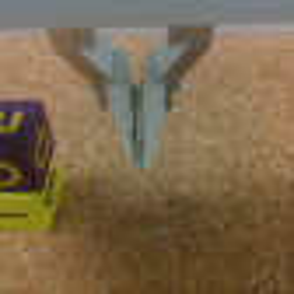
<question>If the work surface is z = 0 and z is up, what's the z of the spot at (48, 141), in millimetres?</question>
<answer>47</answer>
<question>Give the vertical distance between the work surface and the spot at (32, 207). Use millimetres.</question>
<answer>25</answer>
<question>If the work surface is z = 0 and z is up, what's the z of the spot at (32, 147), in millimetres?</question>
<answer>63</answer>
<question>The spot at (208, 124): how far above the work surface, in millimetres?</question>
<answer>0</answer>
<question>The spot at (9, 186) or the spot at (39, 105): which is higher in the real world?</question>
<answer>spot at (39, 105)</answer>
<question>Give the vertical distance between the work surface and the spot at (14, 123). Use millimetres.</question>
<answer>69</answer>
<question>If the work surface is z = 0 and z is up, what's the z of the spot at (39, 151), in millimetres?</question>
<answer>55</answer>
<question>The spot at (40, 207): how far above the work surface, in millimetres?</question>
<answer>23</answer>
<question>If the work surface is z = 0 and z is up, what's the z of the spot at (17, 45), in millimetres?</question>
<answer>0</answer>
